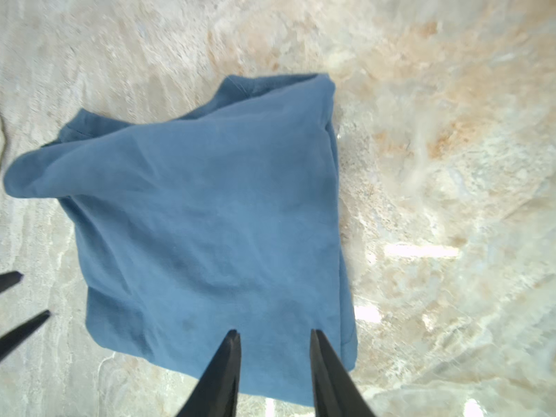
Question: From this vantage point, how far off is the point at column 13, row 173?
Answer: roughly 18.8 cm

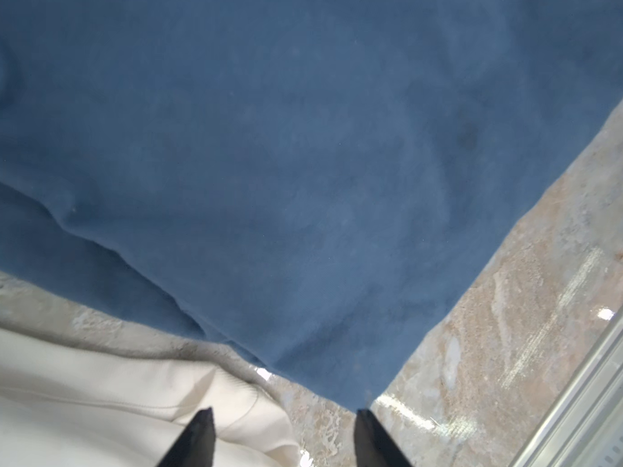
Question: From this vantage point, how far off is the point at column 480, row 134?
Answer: roughly 15.1 cm

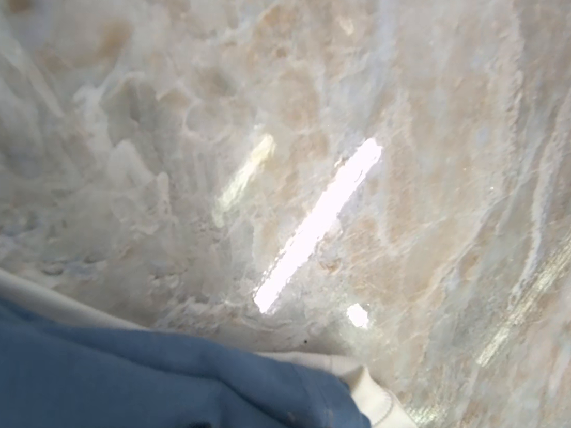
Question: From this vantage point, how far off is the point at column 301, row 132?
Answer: roughly 9.4 cm

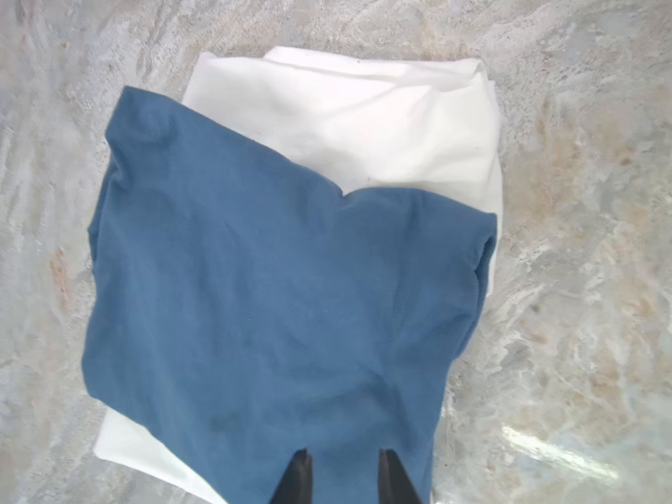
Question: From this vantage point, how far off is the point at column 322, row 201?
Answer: roughly 20.8 cm

